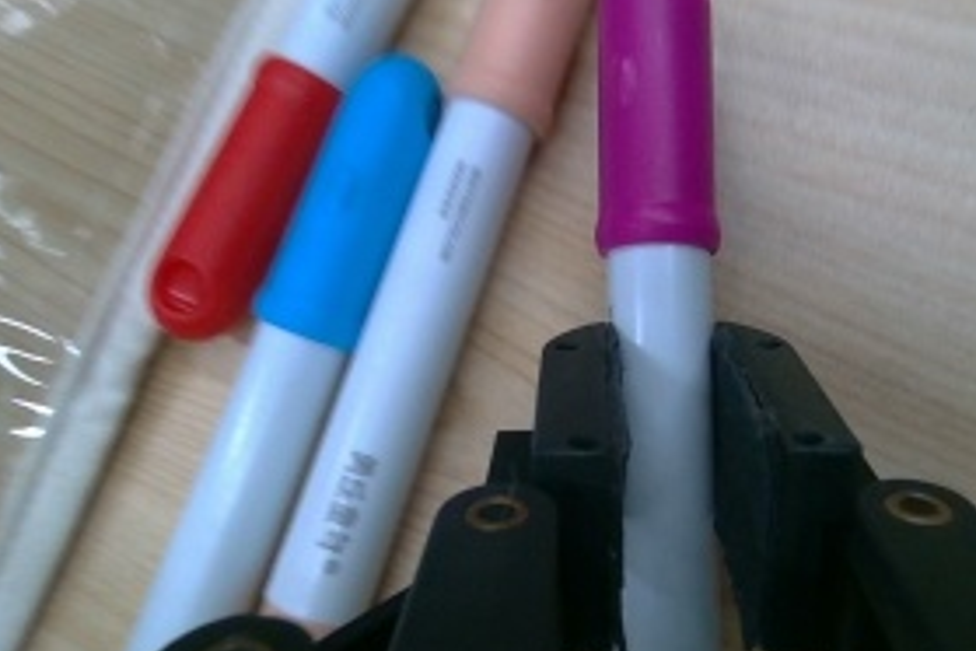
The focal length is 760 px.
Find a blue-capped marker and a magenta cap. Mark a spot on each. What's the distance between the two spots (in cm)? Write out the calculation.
Blue-capped marker: pixel (316, 288), depth: about 11.5 cm
Magenta cap: pixel (655, 183), depth: about 8.6 cm
Gap in the image plane: about 5.0 cm
Depth gap = 11.5 - 8.6 = 2.9 cm
Total distance = sqrt(gap in the image plane^2 + depth gap^2) = sqrt(5.0^2 + 2.9^2) = 5.8 cm
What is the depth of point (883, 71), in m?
0.123
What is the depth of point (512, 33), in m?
0.116
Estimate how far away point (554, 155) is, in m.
0.129
